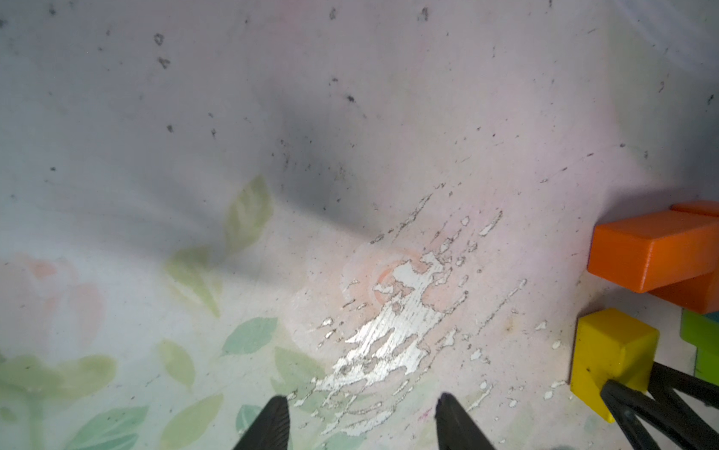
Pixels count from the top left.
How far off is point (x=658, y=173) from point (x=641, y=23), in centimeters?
8.2 centimeters
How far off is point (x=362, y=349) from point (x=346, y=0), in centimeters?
14.5 centimeters
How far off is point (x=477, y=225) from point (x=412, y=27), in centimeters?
9.0 centimeters
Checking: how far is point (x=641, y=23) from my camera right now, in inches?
5.6 inches
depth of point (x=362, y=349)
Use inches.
5.9 inches
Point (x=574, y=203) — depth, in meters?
0.161 meters
